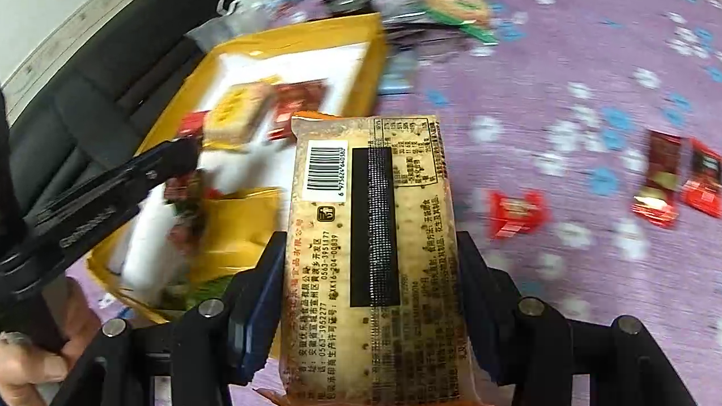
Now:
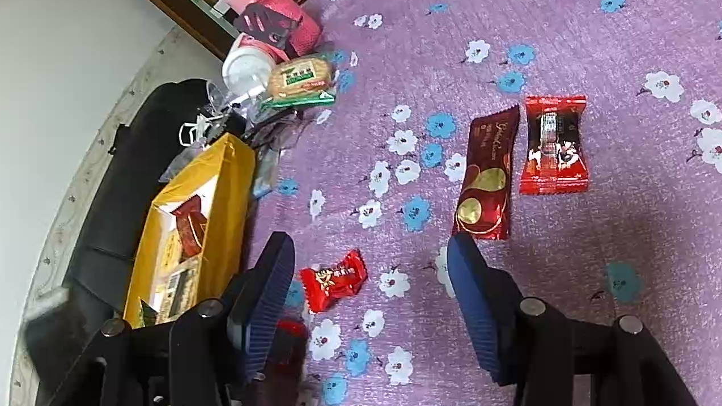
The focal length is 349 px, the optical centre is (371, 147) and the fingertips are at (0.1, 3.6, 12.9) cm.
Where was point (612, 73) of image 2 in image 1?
out of view
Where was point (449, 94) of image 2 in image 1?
[623, 98]
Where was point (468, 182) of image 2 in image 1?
[649, 175]
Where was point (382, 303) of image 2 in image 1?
[559, 250]
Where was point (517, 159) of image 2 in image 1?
[681, 176]
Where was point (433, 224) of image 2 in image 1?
[614, 196]
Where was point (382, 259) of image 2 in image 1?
[561, 209]
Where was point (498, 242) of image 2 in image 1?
[663, 230]
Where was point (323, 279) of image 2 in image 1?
[510, 207]
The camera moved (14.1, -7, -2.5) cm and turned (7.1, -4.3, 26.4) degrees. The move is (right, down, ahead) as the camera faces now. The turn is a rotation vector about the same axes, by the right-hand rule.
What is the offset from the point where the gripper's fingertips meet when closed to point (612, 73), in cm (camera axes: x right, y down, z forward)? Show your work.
Match in image 1: out of view, so can't triangulate
Estimated depth ~ 17.1 cm
Right of the camera ~ 14.6 cm
Down from the camera ~ -4.5 cm
From the fingertips = (right, down, depth) - fingertips = (14.6, -4.5, 17.1) - (0.1, 3.6, 12.9) = (14.5, -8.1, 4.2) cm
Would the fingertips close on that exact spot? no
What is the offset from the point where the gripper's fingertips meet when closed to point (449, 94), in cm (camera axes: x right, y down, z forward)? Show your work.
Match in image 1: (623, 98)
Lens distortion: too large to triangulate
Estimated depth ~ 25.7 cm
Right of the camera ~ 5.9 cm
Down from the camera ~ -4.0 cm
From the fingertips = (right, down, depth) - fingertips = (5.9, -4.0, 25.7) - (0.1, 3.6, 12.9) = (5.8, -7.6, 12.8) cm
Would the fingertips close on that exact spot? no
